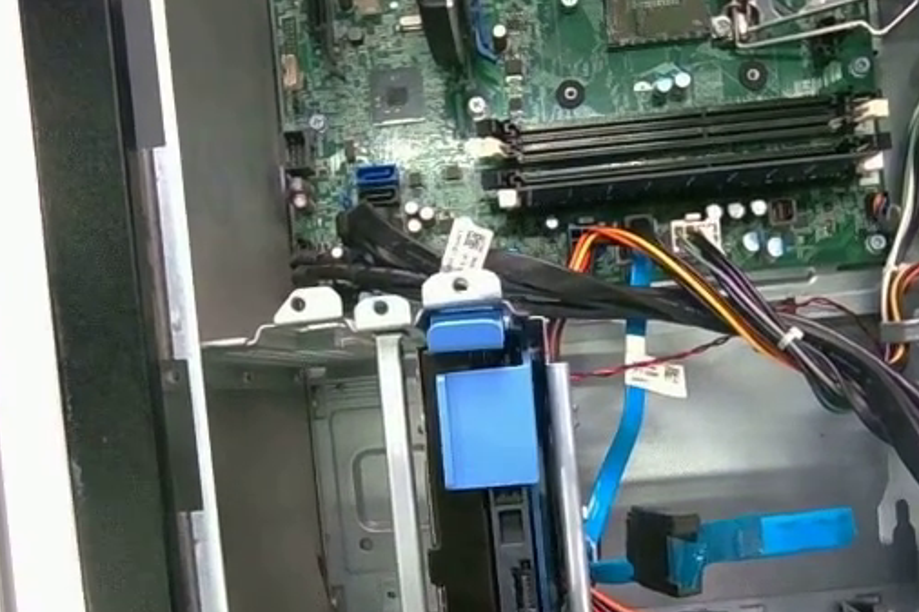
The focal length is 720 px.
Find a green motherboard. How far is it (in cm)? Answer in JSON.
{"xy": [589, 42], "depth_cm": 29.5}
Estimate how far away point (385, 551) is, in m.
0.315
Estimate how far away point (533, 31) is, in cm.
29.5
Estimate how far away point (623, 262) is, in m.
0.272
